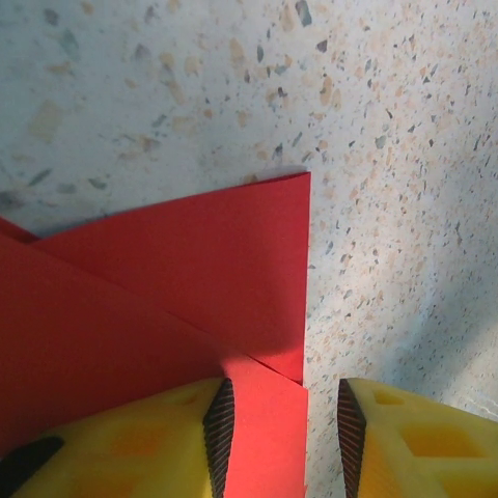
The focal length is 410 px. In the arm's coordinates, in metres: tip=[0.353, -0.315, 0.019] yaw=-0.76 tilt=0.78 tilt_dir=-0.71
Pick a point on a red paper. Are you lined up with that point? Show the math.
Red paper: pixel (51, 347)
Spot straight below the gripper: (261, 379)
Error right in the picture ≈ -0.040 m
Error up in the picture ≈ 0.031 m
Picture right, in the arm's axes = (cos(yaw), sin(yaw)) = (cos(-0.76), sin(-0.76)) = (0.725, -0.689)
Picture up, in the arm's axes = (-sin(yaw), cos(yaw)) = (0.689, 0.725)
Move = error right × picture right + error up × picture up = -0.040 × (0.725, -0.689) + 0.031 × (0.689, 0.725) = (-0.008, 0.050) m
Target = tip + move = (0.353, -0.315) + (-0.008, 0.050) = (0.345, -0.265) m
Length of the move = √((-0.008)² + 0.050²) = 0.051 m
Lined up (within 0.02 m)? 0.051 ≥ 0.02, so no
